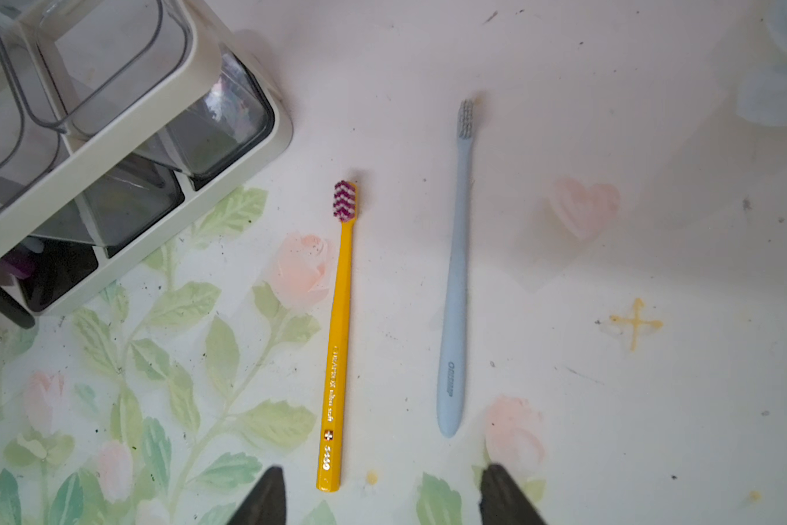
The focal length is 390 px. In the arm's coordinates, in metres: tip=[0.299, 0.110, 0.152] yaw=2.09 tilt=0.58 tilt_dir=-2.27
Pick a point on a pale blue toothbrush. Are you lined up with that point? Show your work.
Pale blue toothbrush: at (453, 341)
Spot straight below the gripper: (437, 369)
Error right in the picture ~ 0.009 m
Error up in the picture ~ 0.016 m
Picture right, in the arm's axes = (cos(yaw), sin(yaw)) = (cos(2.09), sin(2.09)) = (-0.496, 0.868)
Picture up, in the arm's axes = (-sin(yaw), cos(yaw)) = (-0.868, -0.496)
Move = error right * picture right + error up * picture up = 0.009 * (-0.496, 0.868) + 0.016 * (-0.868, -0.496) = (-0.018, 0.000) m
Goal = tip + move = (0.299, 0.110) + (-0.018, 0.000) = (0.281, 0.110) m
Length of the move = sqrt((-0.018)**2 + 0.000**2) = 0.018 m
Lined up (within 0.02 m)? 0.018 < 0.02, so yes
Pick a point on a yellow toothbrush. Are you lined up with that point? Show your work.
Yellow toothbrush: at (329, 467)
Spot straight below the gripper: (437, 369)
Error right in the picture ~ -0.065 m
Error up in the picture ~ -0.056 m
Picture right, in the arm's axes = (cos(yaw), sin(yaw)) = (cos(2.09), sin(2.09)) = (-0.496, 0.868)
Picture up, in the arm's axes = (-sin(yaw), cos(yaw)) = (-0.868, -0.496)
Move = error right * picture right + error up * picture up = -0.065 * (-0.496, 0.868) + (-0.056) * (-0.868, -0.496) = (0.081, -0.029) m
Goal = tip + move = (0.299, 0.110) + (0.081, -0.029) = (0.380, 0.081) m
Length of the move = sqrt(0.081**2 + (-0.029)**2) = 0.086 m
Lined up (within 0.02 m)? 0.086 >= 0.02, so no
